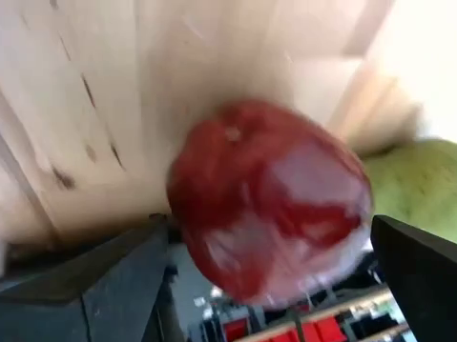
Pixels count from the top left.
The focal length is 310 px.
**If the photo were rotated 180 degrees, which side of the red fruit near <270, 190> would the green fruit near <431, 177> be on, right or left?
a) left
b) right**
a) left

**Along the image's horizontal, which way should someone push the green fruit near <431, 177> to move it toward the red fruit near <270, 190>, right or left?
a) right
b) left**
b) left

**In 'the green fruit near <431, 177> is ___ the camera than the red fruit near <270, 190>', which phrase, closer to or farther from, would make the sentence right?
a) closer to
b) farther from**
b) farther from

